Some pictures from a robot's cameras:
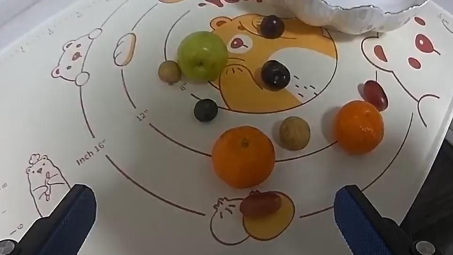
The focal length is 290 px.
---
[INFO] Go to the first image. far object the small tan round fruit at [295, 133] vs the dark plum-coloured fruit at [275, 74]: the dark plum-coloured fruit
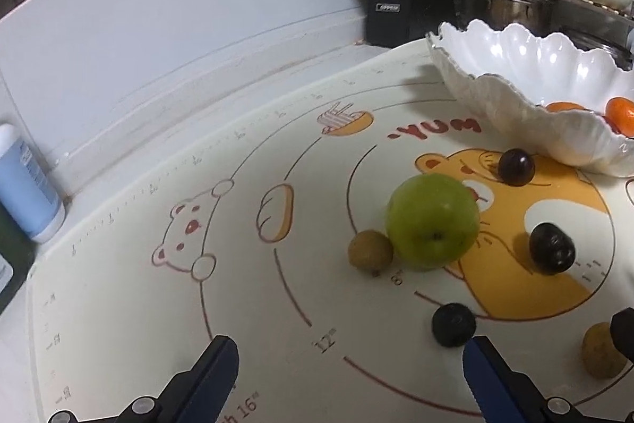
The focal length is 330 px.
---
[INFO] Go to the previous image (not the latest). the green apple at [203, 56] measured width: 49 mm
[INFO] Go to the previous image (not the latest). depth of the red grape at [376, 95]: 254 mm
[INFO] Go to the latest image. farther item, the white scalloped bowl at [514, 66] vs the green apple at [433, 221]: the white scalloped bowl
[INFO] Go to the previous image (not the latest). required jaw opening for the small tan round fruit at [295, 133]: 26 mm
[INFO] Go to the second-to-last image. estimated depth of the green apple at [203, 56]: 261 mm
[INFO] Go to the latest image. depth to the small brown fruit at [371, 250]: 164 mm
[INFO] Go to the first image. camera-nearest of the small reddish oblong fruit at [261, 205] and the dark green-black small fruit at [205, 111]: the small reddish oblong fruit
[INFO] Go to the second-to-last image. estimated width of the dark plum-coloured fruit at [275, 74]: 30 mm
